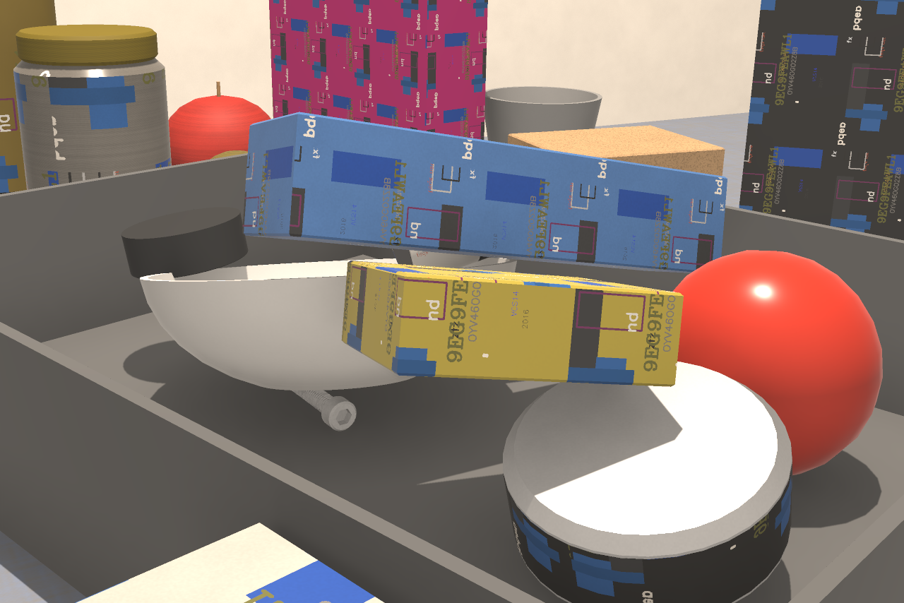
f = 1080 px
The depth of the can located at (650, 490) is 12 inches.
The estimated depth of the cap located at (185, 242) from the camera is 18 inches.
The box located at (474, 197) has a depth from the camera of 15 inches.
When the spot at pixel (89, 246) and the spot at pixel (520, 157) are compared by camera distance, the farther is the spot at pixel (89, 246).
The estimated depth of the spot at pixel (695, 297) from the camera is 15 inches.
